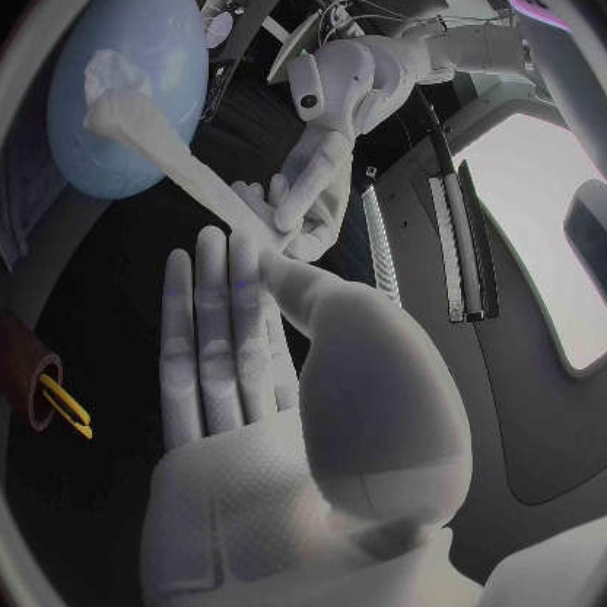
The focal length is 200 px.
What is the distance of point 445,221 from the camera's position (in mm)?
451

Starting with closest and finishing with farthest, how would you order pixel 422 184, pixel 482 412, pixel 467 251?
pixel 467 251, pixel 482 412, pixel 422 184

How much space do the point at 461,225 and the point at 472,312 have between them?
0.194 meters

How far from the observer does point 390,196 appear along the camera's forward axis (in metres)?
2.299

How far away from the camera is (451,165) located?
42.9cm

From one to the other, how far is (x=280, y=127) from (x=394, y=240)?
60.84 inches

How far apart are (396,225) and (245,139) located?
1.749 m

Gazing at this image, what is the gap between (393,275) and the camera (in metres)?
1.942

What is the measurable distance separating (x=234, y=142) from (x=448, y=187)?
1306 millimetres

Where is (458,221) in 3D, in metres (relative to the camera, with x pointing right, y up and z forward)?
(0.424, 0.190, 0.418)

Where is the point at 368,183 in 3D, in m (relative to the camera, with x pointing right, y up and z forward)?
(0.995, 1.521, 2.748)

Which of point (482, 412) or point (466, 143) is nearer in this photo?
point (482, 412)

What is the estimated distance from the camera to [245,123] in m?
1.300

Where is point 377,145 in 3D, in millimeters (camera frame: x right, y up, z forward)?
(1038, 1855, 2375)

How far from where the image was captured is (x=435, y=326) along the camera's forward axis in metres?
1.382

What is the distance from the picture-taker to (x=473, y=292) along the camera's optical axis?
381 mm

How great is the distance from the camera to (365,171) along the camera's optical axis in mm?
2663

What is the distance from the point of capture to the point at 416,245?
5.775ft

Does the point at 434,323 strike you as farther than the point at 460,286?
Yes

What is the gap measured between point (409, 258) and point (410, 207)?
0.554 meters

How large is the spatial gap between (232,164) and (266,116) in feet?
2.775

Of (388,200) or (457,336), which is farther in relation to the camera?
(388,200)

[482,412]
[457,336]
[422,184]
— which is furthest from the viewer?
[422,184]
